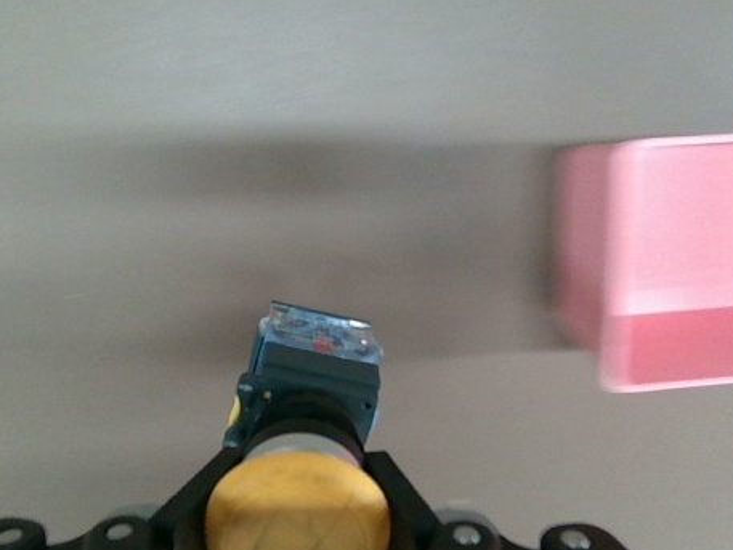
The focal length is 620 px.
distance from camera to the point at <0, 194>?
approx. 11.3 inches
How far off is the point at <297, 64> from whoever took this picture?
approx. 11.4 inches
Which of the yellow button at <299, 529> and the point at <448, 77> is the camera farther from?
the point at <448, 77>
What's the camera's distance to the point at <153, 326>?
approx. 12.3 inches
